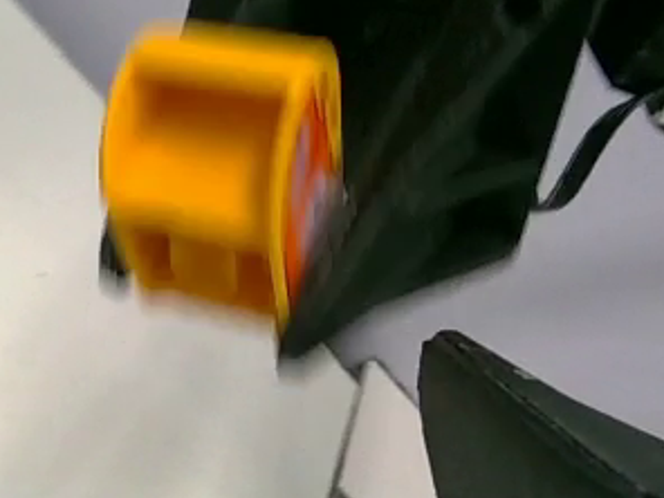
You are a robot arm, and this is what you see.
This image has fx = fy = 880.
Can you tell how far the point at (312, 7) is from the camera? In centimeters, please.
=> Approximately 20.5 cm
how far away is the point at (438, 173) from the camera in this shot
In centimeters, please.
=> Approximately 17.3 cm
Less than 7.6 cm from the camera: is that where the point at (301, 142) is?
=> Nope
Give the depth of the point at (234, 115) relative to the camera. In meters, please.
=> Approximately 0.139 m
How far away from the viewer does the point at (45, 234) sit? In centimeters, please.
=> Approximately 56.6 cm
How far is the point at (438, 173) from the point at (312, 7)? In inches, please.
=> Approximately 2.3 in
